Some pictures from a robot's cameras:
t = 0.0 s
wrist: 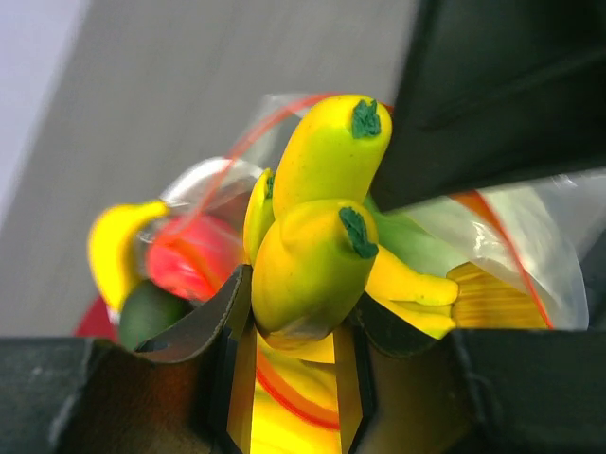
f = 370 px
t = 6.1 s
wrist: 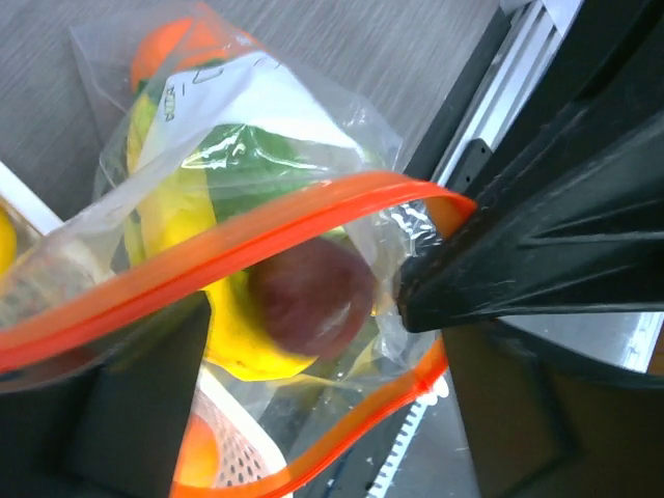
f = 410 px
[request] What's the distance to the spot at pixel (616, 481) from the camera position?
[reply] 0.064 metres
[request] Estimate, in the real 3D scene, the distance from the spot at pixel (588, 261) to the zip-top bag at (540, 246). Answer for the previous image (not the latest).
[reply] 0.134 metres
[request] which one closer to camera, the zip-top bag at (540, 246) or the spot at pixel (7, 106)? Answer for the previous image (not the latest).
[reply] The zip-top bag at (540, 246)
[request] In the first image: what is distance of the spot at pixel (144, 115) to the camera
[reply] 0.495 metres
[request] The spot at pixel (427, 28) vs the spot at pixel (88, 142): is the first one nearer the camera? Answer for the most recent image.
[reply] Nope
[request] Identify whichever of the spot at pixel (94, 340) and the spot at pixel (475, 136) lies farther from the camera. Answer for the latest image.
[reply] The spot at pixel (475, 136)
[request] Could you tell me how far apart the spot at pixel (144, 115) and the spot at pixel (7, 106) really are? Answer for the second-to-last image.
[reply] 0.229 metres
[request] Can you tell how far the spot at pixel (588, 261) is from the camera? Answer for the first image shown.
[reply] 0.320 metres
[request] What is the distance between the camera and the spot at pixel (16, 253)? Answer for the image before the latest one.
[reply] 0.586 metres
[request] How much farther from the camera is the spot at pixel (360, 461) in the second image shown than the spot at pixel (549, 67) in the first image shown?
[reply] 0.303 metres
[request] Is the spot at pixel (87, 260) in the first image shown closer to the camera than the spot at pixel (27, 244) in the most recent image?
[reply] Nope
